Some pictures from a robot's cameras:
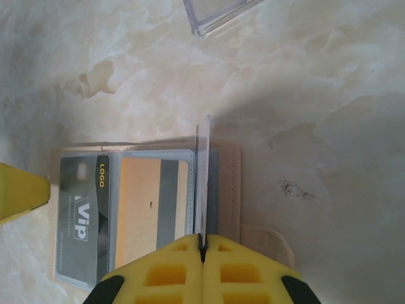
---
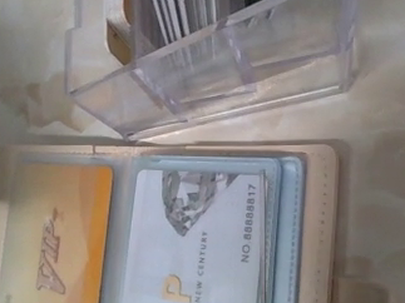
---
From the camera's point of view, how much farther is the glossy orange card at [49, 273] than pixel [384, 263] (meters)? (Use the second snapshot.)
Along the viewing axis, the glossy orange card at [49, 273] lies beyond pixel [384, 263] by 0.070 meters.
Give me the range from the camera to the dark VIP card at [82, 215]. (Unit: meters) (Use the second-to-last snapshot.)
From the lens, the dark VIP card at [82, 215] is about 0.173 meters away.
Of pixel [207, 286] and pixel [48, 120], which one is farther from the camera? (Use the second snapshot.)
Ranking pixel [48, 120] and pixel [207, 286] by depth, the farther comes out as pixel [48, 120].
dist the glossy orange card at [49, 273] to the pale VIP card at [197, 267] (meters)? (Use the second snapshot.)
The glossy orange card at [49, 273] and the pale VIP card at [197, 267] sit about 0.073 meters from each other.
